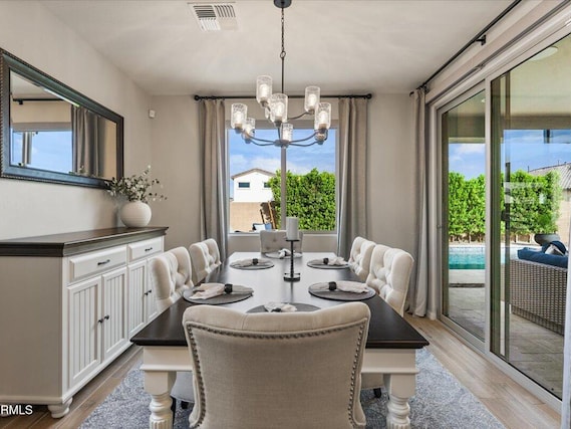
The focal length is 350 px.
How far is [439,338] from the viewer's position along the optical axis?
11.0 feet

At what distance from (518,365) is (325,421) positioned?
236cm

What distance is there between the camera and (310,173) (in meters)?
4.59

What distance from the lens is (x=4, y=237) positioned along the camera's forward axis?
2141 mm

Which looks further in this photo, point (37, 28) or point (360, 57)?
point (360, 57)

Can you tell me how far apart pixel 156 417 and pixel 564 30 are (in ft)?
9.82

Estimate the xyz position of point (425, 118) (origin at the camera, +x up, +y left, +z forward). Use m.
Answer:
(1.13, -1.65, 4.10)

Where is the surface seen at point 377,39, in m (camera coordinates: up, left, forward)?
(1.53, -0.81, 3.06)

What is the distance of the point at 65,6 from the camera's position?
252 centimetres

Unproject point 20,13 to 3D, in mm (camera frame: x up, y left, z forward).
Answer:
(1341, 1771, 2299)

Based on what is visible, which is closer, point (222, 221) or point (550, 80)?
point (550, 80)

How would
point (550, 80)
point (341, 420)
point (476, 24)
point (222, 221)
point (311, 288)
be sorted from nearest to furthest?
1. point (341, 420)
2. point (311, 288)
3. point (550, 80)
4. point (476, 24)
5. point (222, 221)

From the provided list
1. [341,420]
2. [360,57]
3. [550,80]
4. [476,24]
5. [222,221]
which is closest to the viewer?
[341,420]

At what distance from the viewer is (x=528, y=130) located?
2.49 m

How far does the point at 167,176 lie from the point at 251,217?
1213 millimetres

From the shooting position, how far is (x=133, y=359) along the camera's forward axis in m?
2.86

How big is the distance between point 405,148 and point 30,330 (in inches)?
164

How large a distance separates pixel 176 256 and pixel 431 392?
6.22ft

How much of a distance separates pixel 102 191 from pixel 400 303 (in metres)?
2.87

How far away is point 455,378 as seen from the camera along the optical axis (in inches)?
100

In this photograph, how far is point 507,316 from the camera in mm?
2748

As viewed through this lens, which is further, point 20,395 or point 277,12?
point 277,12

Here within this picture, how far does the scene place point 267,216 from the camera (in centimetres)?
464
